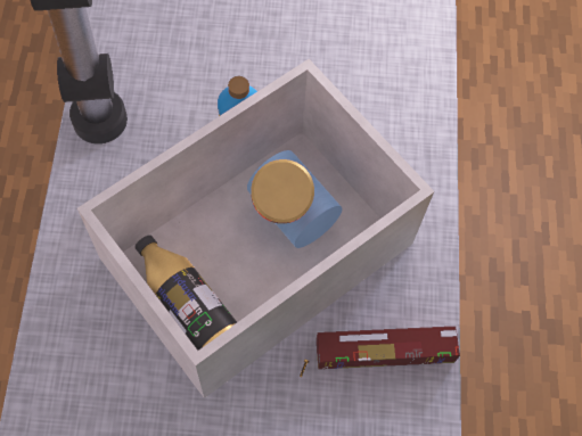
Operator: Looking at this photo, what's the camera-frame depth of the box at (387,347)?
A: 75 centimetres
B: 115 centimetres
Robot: B: 115 centimetres
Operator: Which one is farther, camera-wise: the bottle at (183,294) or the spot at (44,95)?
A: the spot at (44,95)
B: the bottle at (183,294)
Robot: A: the spot at (44,95)
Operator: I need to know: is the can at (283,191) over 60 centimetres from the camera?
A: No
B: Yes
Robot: B: Yes
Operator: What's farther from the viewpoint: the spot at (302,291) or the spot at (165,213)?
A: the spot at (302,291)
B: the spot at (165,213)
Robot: B: the spot at (165,213)
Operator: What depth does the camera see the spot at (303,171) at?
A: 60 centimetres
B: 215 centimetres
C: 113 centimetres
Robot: C: 113 centimetres
